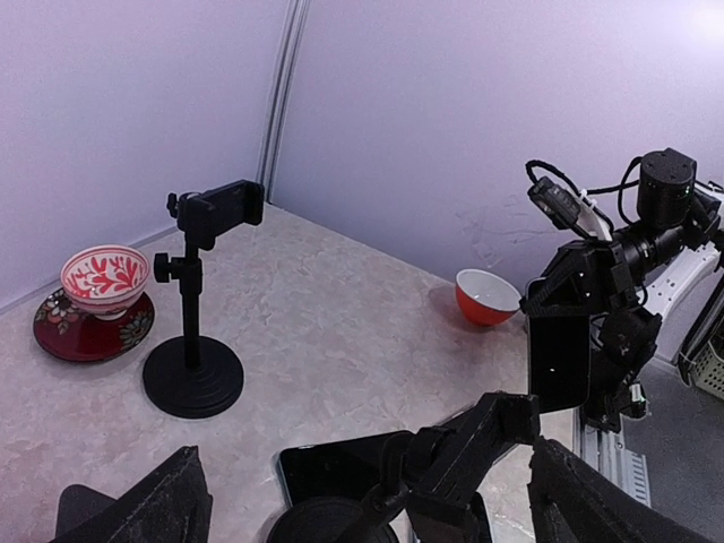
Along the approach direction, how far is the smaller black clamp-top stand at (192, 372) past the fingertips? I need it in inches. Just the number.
9.3
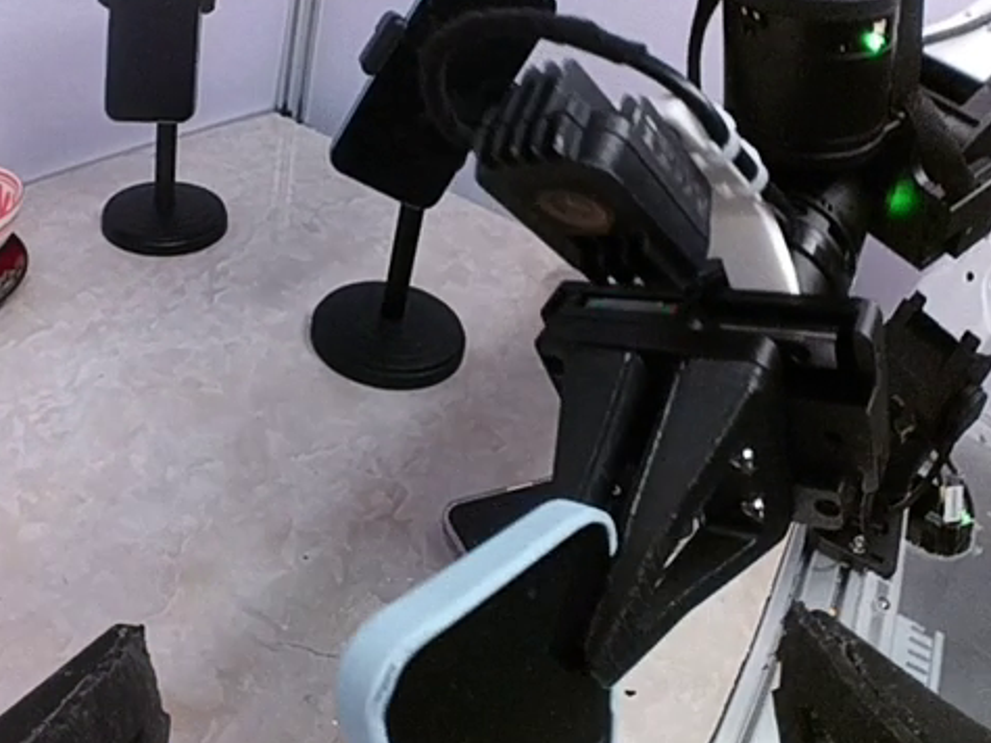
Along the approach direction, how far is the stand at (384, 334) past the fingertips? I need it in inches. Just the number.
15.5
